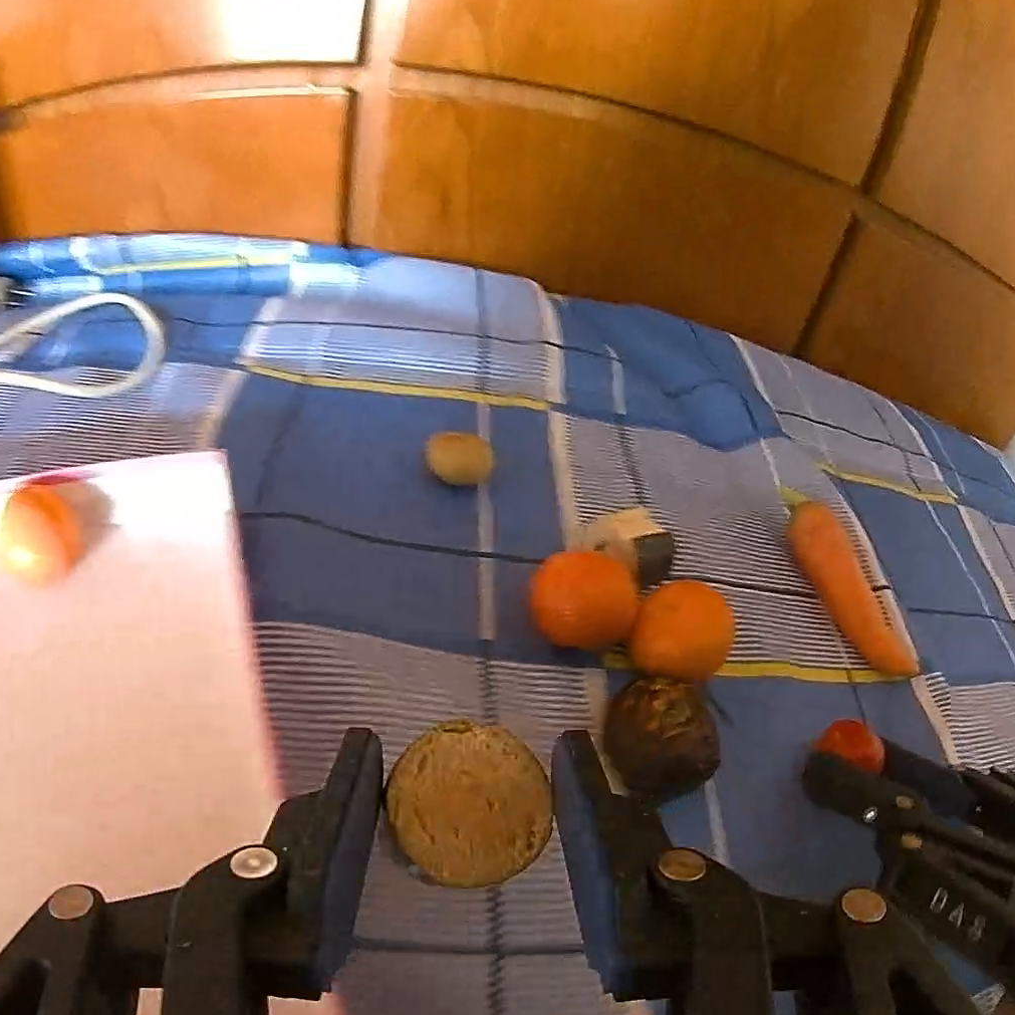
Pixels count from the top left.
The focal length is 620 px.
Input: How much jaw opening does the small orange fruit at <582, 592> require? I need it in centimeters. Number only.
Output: 3.9
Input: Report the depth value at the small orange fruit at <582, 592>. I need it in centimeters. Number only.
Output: 21.4
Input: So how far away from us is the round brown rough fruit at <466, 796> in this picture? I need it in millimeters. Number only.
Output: 108
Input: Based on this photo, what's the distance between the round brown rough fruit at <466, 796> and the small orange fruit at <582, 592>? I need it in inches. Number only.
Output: 4.7
